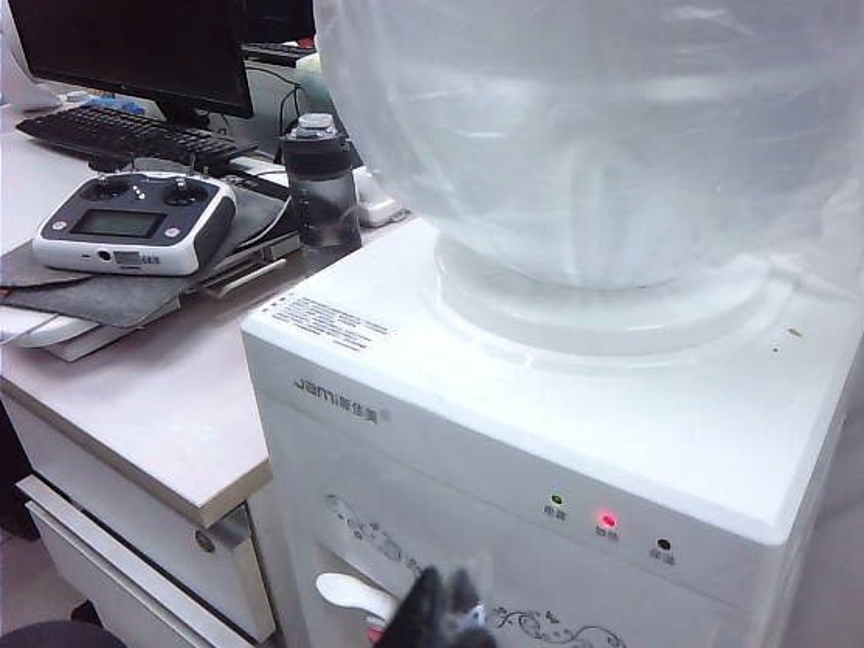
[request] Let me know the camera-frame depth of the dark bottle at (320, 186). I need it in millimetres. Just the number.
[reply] 759
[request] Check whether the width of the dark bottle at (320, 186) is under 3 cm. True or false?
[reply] false
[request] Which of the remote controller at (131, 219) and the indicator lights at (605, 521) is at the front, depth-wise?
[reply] indicator lights
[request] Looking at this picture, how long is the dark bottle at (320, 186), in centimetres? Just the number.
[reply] 14.6
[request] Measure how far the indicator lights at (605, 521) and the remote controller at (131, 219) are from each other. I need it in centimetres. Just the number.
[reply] 64.7
